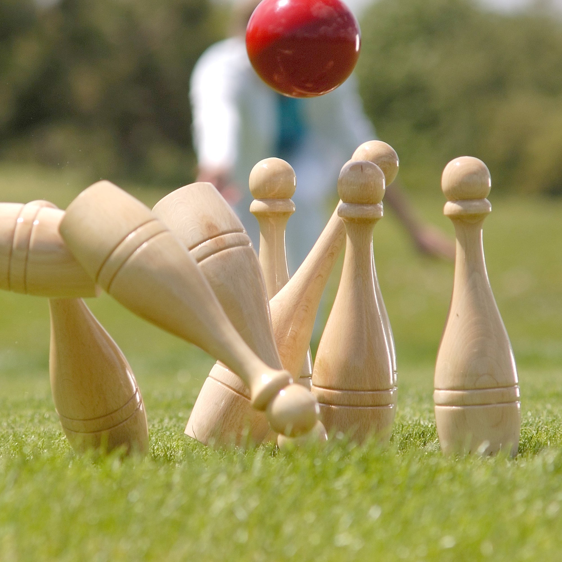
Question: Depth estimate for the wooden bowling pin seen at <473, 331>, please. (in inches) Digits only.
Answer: 36.9

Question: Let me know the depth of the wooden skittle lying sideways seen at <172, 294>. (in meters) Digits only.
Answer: 0.809

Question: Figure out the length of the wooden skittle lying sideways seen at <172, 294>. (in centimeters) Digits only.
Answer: 23.9

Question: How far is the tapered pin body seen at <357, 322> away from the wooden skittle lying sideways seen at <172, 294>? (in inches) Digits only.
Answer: 8.0

